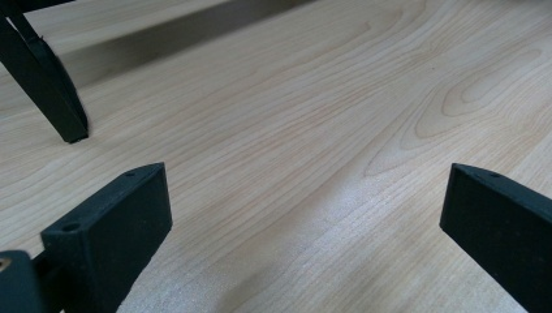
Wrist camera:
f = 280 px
Query: How far off is point <182, 138> from whoever took this picture in millimeters? Roughly is fine.
Result: 144
Query: What's the depth to point <73, 163> in millimeters? Roughly is fine.
Result: 135
Query: point <244, 22> or point <496, 47> nearer to camera
Result: point <496, 47>
Query: Which would the camera see as farther away: point <375, 48> or point <345, 253>?
Result: point <375, 48>
Query: I'd like to know the distance between point <345, 253> and point <496, 47>. (Unit: millimeters) Roughly is fine.
Result: 188
Query: What's the distance to point <339, 25> from the camera position in millimeters? Roughly is fine.
Result: 221
Query: So how far is point <73, 163> from point <244, 22> in millimeters? Roughly is fine.
Result: 165
Query: how far between point <375, 48> and point <339, 25>
(Unit: millimeters) Roughly is fine.
Result: 43
